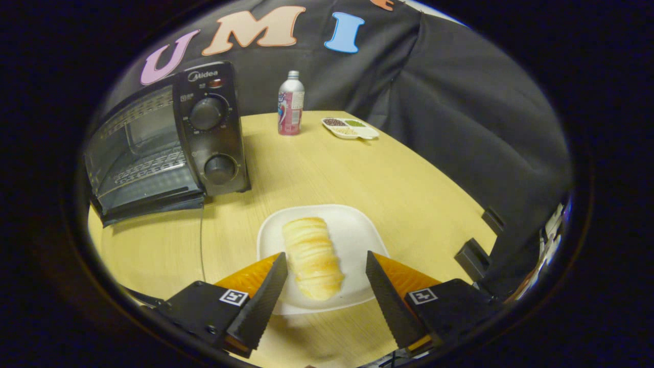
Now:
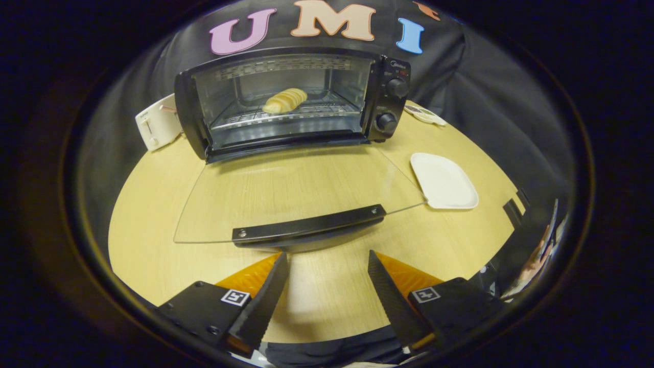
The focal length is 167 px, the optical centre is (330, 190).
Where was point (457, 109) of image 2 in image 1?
[403, 112]
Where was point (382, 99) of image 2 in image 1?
[197, 138]
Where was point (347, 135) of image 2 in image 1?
[183, 196]
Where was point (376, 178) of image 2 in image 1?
[211, 254]
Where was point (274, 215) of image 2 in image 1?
[146, 283]
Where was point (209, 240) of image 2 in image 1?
out of view
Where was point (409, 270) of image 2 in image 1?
on the gripper
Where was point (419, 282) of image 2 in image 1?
on the gripper
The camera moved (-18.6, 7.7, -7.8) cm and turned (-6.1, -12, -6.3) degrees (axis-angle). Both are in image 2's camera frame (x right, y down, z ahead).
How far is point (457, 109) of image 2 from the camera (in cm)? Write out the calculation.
Same point in image 1: (403, 112)
Lens distortion: too large to triangulate
Estimated depth ≈ 66.2 cm
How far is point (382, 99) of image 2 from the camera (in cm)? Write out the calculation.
Same point in image 1: (197, 138)
Lens distortion: too large to triangulate
Estimated depth ≈ 21.9 cm
